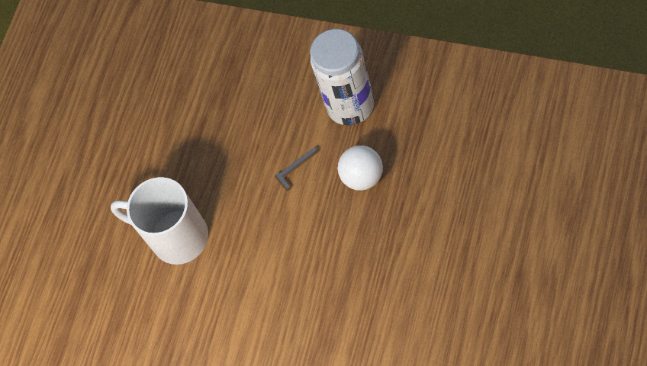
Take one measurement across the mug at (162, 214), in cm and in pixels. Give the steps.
Actual size ≈ 12.0 cm
Opposite edges: (135, 188), (200, 252)
Apparent size = √((200 - 135)² + (252 - 188)²) = 91 px
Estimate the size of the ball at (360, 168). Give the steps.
Actual size ≈ 5.5 cm
Opposite edges: (360, 146), (360, 190)
Apparent size = 190 - 146 = 44 px
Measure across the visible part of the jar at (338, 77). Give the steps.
Actual size ≈ 6.1 cm
Opposite edges: (318, 84), (365, 69)
Apparent size = √((365 - 318)² + (84 - 69)²) = 49 px
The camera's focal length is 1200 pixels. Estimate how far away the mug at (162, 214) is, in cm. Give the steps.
Depth = focal length · actual size / apparent size = 1200 · 12.0 / 91 = 158.2 cm
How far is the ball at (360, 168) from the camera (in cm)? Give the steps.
Depth = focal length · actual size / apparent size = 1200 · 5.5 / 44 = 150.0 cm
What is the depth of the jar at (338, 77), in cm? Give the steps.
Depth = focal length · actual size / apparent size = 1200 · 6.1 / 49 = 149.4 cm
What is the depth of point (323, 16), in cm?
250.4
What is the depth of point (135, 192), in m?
1.460
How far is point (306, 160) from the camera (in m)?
1.552
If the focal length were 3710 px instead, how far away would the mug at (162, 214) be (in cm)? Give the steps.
Depth = focal length · actual size / apparent size = 3710 · 12.0 / 91 = 489.2 cm
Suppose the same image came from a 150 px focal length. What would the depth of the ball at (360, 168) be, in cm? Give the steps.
Depth = focal length · actual size / apparent size = 150 · 5.5 / 44 = 18.8 cm
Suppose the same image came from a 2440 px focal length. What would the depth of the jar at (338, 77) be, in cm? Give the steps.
Depth = focal length · actual size / apparent size = 2440 · 6.1 / 49 = 303.8 cm
